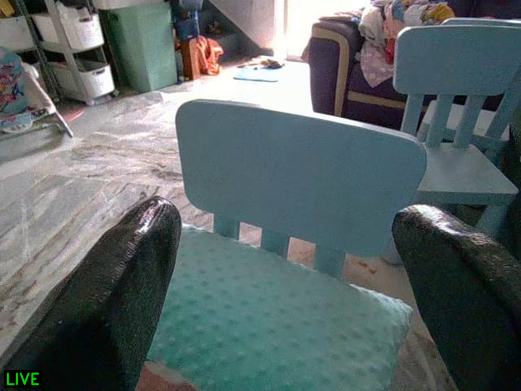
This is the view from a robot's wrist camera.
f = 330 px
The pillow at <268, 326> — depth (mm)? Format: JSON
{"value_mm": 397}
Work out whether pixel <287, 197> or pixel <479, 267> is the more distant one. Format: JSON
{"value": "pixel <287, 197>"}
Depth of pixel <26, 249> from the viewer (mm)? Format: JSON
{"value_mm": 1190}
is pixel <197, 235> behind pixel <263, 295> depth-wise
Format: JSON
{"value": true}
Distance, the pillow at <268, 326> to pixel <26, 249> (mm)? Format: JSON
{"value_mm": 1165}
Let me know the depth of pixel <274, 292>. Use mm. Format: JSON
{"value_mm": 436}
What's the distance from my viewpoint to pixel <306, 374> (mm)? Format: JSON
{"value_mm": 360}
